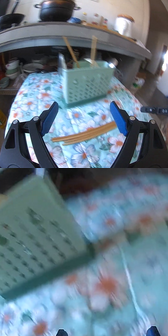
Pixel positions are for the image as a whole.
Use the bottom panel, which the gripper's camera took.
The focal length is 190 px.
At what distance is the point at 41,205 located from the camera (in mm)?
226

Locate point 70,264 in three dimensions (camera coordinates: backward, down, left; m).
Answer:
(-0.281, 0.018, 0.021)

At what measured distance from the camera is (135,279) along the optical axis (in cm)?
22.2

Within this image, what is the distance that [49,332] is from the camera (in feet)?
0.73

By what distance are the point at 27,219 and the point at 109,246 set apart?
119 mm

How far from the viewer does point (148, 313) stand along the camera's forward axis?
0.19 meters

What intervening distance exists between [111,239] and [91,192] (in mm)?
213

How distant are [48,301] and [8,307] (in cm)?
10.0

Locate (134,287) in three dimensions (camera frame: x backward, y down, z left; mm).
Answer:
(-217, 40, -58)

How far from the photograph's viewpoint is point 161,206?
296mm

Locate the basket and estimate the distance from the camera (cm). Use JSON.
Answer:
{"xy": [23, 242], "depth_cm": 25.6}

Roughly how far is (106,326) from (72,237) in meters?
0.12

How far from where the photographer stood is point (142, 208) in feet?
1.02

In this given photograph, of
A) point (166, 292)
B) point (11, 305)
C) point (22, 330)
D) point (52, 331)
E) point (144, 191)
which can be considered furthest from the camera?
point (144, 191)

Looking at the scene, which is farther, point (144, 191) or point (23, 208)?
point (144, 191)

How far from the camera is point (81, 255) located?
0.907 feet

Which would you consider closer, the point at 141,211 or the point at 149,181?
the point at 141,211

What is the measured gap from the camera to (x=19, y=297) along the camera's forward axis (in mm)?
303
